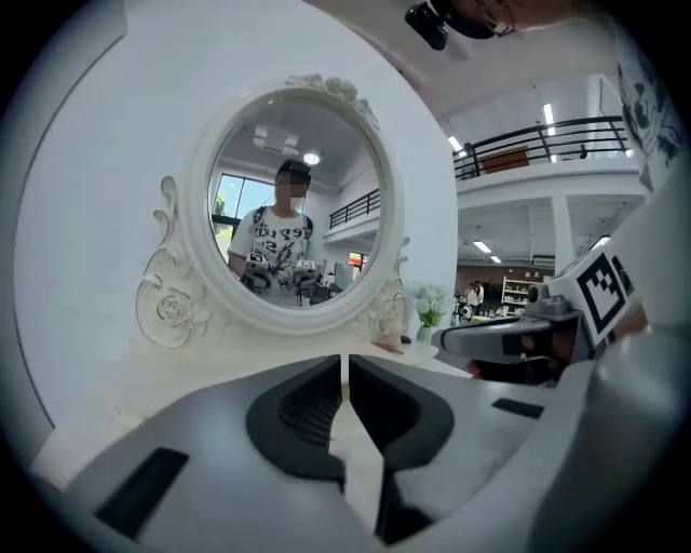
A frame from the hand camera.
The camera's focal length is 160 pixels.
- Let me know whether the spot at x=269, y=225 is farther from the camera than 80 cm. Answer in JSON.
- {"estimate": false}
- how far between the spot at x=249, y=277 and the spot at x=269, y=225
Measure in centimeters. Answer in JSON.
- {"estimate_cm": 11.7}
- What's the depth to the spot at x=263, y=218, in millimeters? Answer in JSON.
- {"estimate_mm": 317}
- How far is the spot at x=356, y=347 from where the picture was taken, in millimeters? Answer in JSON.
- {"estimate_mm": 415}
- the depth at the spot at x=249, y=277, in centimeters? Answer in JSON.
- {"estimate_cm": 30.3}
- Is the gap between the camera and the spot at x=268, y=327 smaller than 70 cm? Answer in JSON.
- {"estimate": true}
